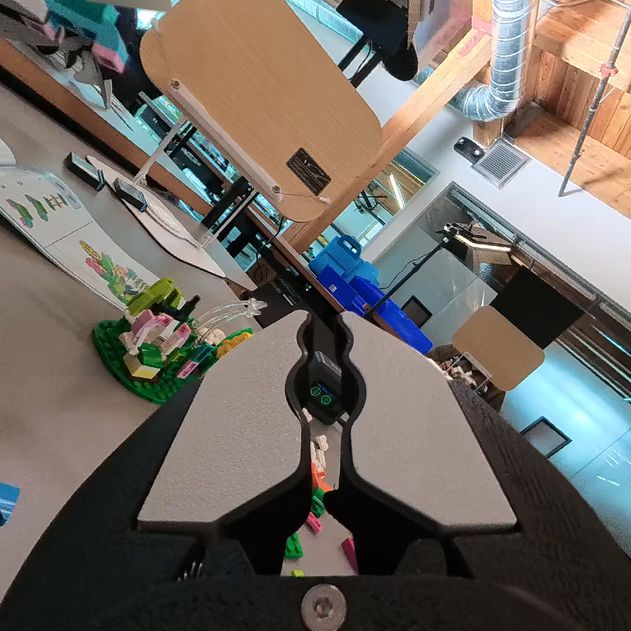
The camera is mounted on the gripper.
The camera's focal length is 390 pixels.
[request] How far does the surface at (x=498, y=7) lie from the point of view of this shot in cm?
[reply] It's about 238 centimeters away.
[request] is the surface at (x=429, y=178) closer than 300 centimeters to the camera
Return a boolean.
[reply] False
[request] Depth-wise, which is further back, the surface at (x=467, y=405) or the surface at (x=435, y=239)?
[reply] My answer is the surface at (x=435, y=239).
[request] What's the distance from my viewpoint to the surface at (x=421, y=340) in cm?
[reply] About 212 centimeters from the camera.
[request] Report the depth value at the surface at (x=372, y=526). Use cm.
[reply] It's 7 centimeters away.
[request] Give me the range from the camera to the surface at (x=452, y=444). Use cm.
[reply] Its depth is about 8 centimeters.
[request] Compute the norm of the vector from the surface at (x=429, y=178) to the surface at (x=467, y=405). Use cm.
[reply] Straight line: 466 centimeters.
